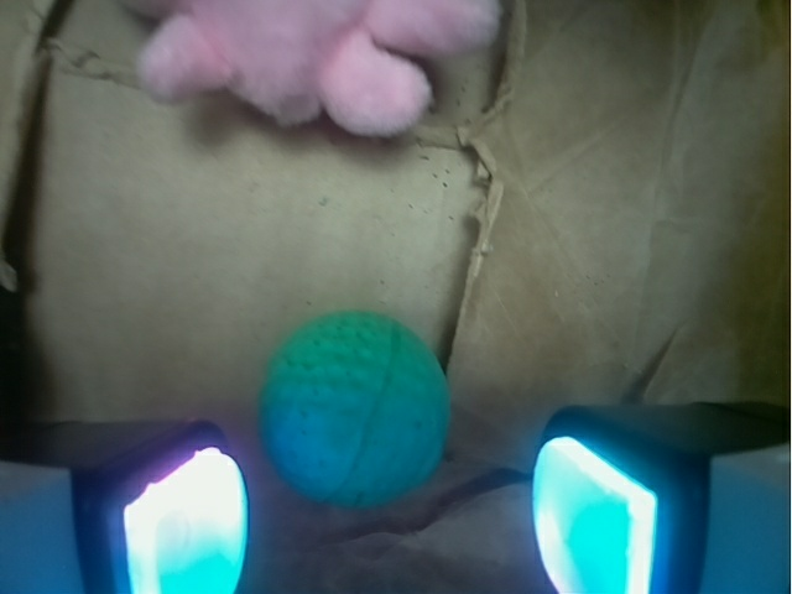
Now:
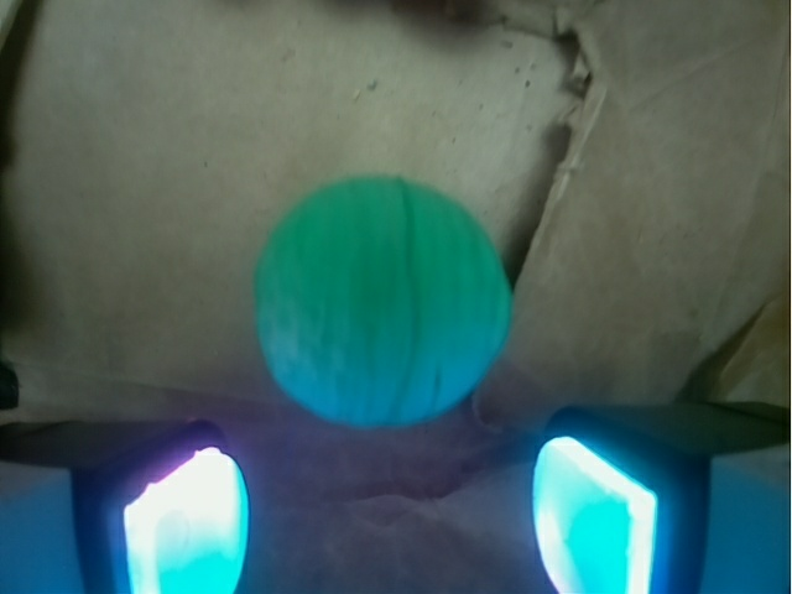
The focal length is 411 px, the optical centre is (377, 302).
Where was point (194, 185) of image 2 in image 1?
[189, 294]
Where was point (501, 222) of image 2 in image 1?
[439, 293]
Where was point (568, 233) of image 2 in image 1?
[493, 296]
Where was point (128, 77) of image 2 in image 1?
[129, 216]
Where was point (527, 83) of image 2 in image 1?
[444, 184]
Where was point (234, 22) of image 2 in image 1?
[209, 166]
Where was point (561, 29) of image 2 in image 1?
[463, 143]
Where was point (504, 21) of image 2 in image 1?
[419, 141]
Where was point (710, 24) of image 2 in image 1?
[590, 112]
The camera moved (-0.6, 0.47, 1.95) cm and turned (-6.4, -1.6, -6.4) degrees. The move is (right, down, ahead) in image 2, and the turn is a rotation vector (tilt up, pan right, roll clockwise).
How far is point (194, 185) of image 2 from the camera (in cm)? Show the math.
In image 1: (189, 294)
Lens distortion: small
Without the rotation = (189, 294) rotated by (6.4, 1.6, 6.4) degrees = (205, 228)
Disparity in y = 228 - 185 = 43 px
Pixels from centre = 228 - 302 = -74 px
Depth = (focal length * move down - pixels from centre * move ahead) / disparity = (411 * 0.47 - (-74) * 1.95) / 43 = (193.17 - (-144.3)) / 43 = 337.47 / 43 = 7.8 cm
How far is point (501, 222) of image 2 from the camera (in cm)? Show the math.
In image 1: (439, 293)
Lens distortion: small
Without the rotation = (439, 293) rotated by (6.4, 1.6, 6.4) degrees = (455, 254)
Disparity in x = 455 - 501 = -46 px
Pixels from centre = 455 - 377 = 78 px
Depth = (focal length * move right - pixels from centre * move ahead) / disparity = (411 * (-0.6) - 78 * 1.95) / (-46) = (-246.6 - 152.1) / (-46) = -398.7 / (-46) = 8.7 cm
